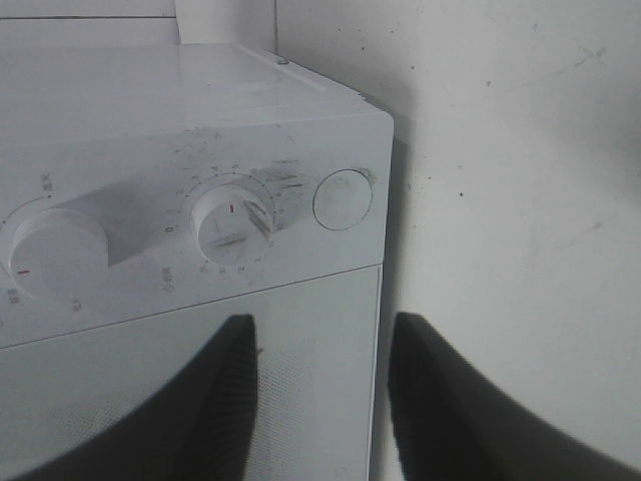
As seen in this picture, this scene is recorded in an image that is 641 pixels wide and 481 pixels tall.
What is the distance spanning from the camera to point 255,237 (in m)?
0.241

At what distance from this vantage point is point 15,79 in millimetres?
313

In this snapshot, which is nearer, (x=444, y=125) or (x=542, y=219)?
(x=542, y=219)

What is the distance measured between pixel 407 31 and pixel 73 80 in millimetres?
205

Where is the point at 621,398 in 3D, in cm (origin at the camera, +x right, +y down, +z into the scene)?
(10.9, 6.4, 18.3)

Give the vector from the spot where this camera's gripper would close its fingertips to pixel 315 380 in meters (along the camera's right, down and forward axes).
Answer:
(-0.003, 0.070, 0.199)

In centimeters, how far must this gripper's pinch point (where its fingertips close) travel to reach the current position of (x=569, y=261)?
12.2

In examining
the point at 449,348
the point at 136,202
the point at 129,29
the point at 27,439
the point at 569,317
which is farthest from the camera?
the point at 129,29

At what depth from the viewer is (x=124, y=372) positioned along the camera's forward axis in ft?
0.859

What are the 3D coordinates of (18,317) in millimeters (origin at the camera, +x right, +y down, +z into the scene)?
(-136, 43, 228)

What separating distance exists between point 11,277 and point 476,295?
21.5cm

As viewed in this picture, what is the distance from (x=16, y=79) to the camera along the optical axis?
313 mm

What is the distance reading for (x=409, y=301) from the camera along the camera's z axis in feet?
1.039

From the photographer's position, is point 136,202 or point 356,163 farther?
point 356,163

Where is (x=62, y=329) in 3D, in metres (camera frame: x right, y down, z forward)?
(-0.122, 0.051, 0.239)

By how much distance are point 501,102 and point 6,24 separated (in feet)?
3.097

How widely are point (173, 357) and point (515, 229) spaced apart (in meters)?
0.185

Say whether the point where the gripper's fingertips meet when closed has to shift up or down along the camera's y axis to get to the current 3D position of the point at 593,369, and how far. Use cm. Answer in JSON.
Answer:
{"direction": "down", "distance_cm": 2.5}

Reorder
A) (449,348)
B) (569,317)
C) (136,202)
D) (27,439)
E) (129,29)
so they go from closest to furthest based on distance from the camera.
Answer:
(449,348), (569,317), (136,202), (27,439), (129,29)

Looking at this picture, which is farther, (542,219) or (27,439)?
(27,439)

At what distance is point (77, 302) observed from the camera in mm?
236

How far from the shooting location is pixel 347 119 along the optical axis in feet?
0.837

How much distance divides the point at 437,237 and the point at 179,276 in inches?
5.45

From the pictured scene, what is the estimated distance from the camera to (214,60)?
39.6cm

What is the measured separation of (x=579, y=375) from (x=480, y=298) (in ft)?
0.196

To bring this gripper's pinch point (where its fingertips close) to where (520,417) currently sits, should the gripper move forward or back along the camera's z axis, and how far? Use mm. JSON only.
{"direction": "back", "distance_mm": 45}

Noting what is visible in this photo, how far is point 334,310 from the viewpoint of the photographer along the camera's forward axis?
0.302m
